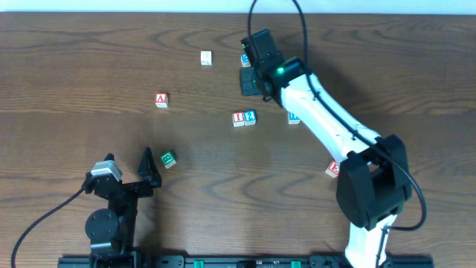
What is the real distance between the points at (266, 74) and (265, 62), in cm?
4.2
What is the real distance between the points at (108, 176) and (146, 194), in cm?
10.8
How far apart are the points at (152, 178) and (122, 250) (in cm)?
14.9
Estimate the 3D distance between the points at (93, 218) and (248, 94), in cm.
40.8
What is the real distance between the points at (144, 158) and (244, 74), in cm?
28.5
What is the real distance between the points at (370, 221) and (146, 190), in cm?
43.1
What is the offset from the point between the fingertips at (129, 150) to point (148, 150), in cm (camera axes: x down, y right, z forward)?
-0.1, 4.8, -2.0
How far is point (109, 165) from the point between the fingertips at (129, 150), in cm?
5.6
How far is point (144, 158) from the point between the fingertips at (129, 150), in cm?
6.3
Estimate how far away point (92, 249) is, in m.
0.566
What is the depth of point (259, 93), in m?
0.779
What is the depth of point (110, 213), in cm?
59.0
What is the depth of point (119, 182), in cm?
69.1
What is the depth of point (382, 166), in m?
0.529
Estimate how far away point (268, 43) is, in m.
0.642
